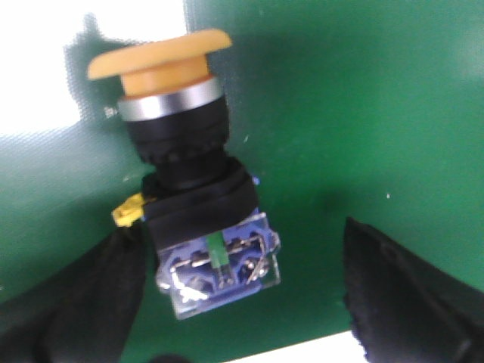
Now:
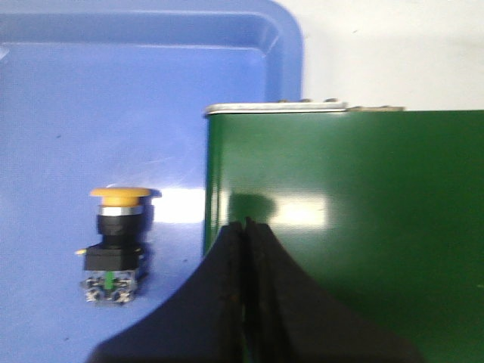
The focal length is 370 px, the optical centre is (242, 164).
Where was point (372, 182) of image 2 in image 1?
out of view
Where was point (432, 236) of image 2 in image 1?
out of view
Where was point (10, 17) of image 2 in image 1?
out of view
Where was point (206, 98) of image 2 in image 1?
out of view
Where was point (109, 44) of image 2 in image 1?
out of view
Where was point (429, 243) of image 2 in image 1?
out of view
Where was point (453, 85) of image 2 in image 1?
out of view
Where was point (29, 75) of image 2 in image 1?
out of view
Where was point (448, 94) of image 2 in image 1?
out of view
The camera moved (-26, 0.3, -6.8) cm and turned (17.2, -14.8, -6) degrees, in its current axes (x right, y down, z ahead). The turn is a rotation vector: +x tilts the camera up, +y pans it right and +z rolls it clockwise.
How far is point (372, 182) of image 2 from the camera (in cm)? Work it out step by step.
Same point in image 1: out of view, so can't triangulate
Depth by eye ≈ 20.4 cm
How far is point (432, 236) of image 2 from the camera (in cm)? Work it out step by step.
Same point in image 1: out of view, so can't triangulate
Depth by eye ≈ 20.0 cm
